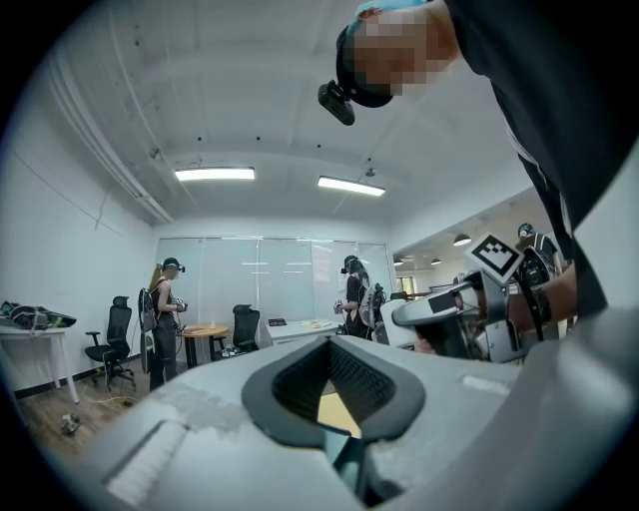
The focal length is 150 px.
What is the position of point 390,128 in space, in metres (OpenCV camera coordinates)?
(1.108, -2.130, 1.870)

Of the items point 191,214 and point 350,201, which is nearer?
point 191,214

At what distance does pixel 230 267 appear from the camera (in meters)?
2.423

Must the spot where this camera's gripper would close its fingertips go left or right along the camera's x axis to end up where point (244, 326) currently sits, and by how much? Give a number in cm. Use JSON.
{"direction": "left", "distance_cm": 113.1}

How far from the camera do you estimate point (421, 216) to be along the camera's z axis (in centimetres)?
285.9

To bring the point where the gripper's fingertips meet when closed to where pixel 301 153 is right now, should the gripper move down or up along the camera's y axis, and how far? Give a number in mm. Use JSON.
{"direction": "up", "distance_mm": 1827}

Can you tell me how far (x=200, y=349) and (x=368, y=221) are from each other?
14.446ft

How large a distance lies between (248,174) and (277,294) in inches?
77.33

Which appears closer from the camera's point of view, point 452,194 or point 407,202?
point 452,194

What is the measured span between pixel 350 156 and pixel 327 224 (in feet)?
4.727

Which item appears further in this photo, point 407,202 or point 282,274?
point 407,202

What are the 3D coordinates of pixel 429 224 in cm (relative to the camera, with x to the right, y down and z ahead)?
(221.6, -72.6, 270.1)

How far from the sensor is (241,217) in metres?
2.684

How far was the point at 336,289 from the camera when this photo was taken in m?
2.923

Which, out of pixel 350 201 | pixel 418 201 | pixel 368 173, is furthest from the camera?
pixel 350 201

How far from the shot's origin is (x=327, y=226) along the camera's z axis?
3.206 m

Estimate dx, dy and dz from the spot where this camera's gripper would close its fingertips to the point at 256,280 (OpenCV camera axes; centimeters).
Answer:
(-117.7, 33.3, 240.5)

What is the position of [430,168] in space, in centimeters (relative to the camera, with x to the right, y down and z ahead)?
(230.1, -194.0, 251.8)

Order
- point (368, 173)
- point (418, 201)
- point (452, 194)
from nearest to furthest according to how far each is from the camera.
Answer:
point (368, 173)
point (452, 194)
point (418, 201)

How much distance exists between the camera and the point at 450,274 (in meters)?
4.214

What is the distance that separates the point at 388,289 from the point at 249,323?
2.930 metres

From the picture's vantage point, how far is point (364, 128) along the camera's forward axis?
6.286ft

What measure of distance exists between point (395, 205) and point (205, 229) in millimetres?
4402

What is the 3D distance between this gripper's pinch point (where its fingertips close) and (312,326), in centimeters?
198.6

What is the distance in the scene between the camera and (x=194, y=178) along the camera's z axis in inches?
60.86

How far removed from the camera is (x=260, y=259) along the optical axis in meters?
2.623

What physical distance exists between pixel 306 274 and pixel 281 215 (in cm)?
131.8
